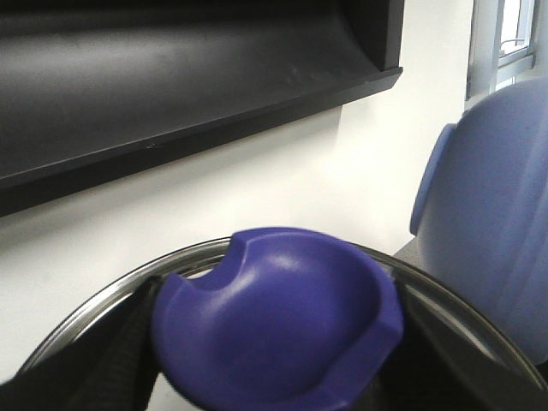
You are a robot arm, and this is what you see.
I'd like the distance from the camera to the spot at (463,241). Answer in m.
approx. 0.19m
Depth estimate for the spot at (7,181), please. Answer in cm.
approx. 21cm
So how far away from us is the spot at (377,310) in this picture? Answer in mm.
approx. 97mm
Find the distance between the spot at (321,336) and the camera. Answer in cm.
approx. 10cm
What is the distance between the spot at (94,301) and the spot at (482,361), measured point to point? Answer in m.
approx. 0.13m
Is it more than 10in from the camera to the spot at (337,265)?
no
